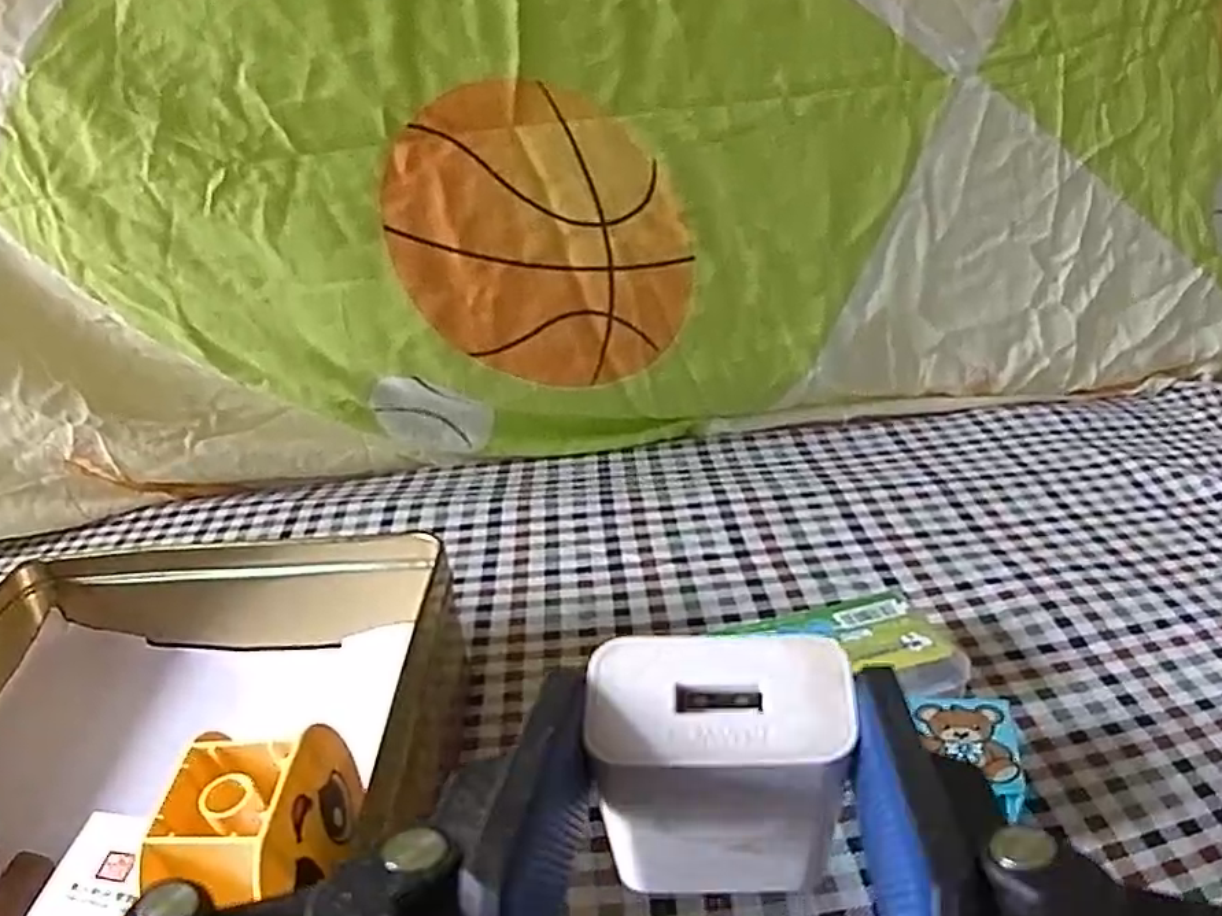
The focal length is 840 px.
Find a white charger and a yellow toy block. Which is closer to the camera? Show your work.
White charger: at (723, 743), depth ≈ 10.7 cm
Yellow toy block: at (258, 819), depth ≈ 13.7 cm
Comparison: 10.7 < 13.7
Closer to the camera: white charger
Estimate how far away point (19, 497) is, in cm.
36.4
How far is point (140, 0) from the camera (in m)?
0.280
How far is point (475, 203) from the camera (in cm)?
37.3
